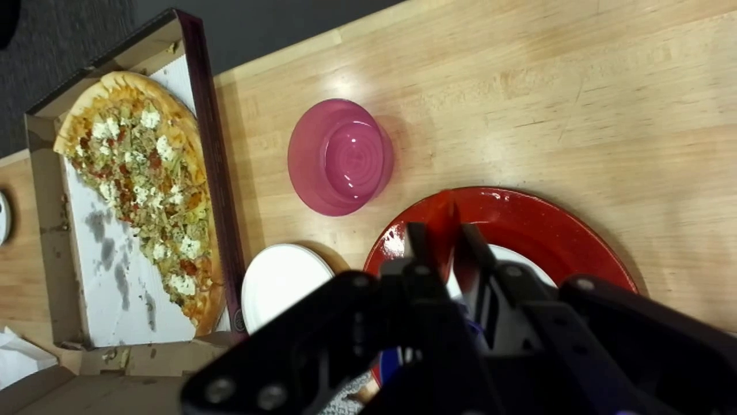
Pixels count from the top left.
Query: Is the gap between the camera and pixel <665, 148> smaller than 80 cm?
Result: Yep.
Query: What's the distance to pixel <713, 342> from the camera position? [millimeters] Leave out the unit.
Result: 98
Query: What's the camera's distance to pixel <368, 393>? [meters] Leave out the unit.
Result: 0.467
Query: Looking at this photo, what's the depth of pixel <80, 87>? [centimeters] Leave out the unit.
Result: 67.7
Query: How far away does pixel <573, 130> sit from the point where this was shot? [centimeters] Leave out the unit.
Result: 35.8
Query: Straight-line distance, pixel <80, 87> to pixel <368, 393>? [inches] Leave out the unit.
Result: 25.3
